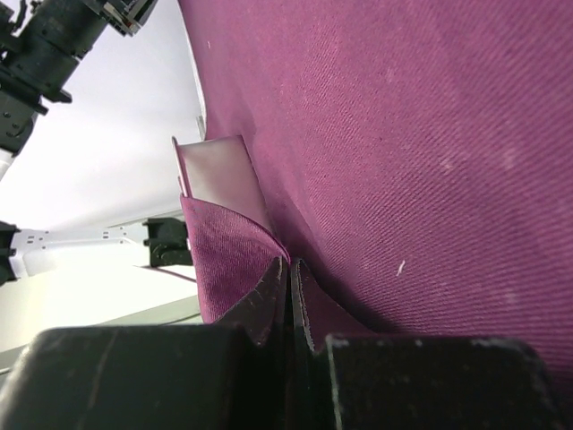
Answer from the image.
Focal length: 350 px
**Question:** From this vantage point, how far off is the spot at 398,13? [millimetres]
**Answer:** 67

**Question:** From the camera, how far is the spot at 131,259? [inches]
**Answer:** 23.6

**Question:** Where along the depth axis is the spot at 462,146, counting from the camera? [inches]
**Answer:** 2.4

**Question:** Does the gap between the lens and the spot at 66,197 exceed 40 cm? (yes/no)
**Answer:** Yes.

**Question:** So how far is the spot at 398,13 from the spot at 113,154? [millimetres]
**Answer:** 844

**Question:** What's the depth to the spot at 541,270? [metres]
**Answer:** 0.052

